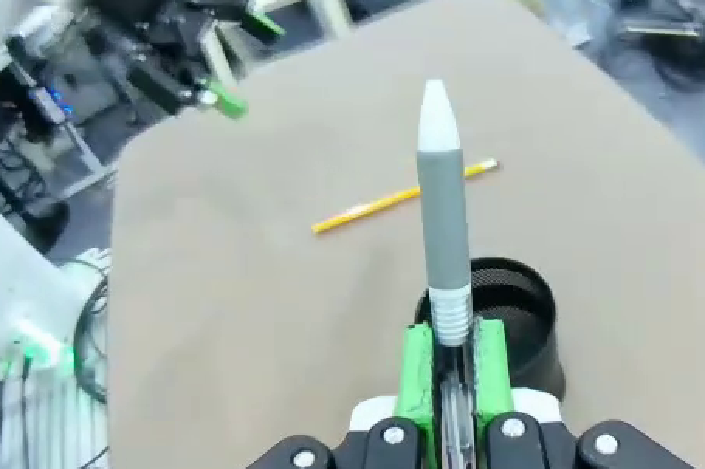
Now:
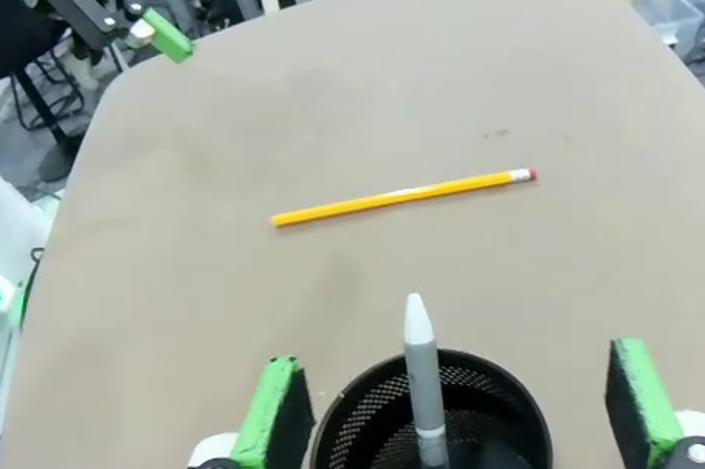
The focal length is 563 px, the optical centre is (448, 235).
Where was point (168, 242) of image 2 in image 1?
[227, 262]
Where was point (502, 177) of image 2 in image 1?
[477, 168]
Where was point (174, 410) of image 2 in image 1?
[272, 377]
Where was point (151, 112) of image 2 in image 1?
[173, 168]
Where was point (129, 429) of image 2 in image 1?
[236, 401]
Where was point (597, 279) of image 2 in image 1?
[557, 223]
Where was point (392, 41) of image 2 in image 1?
[366, 82]
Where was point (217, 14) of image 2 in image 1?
hidden
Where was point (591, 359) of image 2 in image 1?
[564, 273]
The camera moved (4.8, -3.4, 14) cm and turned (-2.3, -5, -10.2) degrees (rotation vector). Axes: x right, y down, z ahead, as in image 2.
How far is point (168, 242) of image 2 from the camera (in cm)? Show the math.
In image 1: (227, 262)
Lens distortion: too large to triangulate
Estimated depth ~ 39.8 cm
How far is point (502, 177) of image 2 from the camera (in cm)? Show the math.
In image 1: (477, 168)
Lens distortion: small
With the camera's turn undone = (477, 168) rotated by (2.3, 5, 10.2) degrees = (540, 155)
Parallax in x = 540 - 502 = 38 px
Pixels from centre = 540 - 448 = 92 px
Depth = (focal length * move right - pixels from centre * move ahead) / parallax = (563 * 4.8 - 92 * 14) / 38 = (2702.4 - 1288) / 38 = 1414.4 / 38 = 37.2 cm
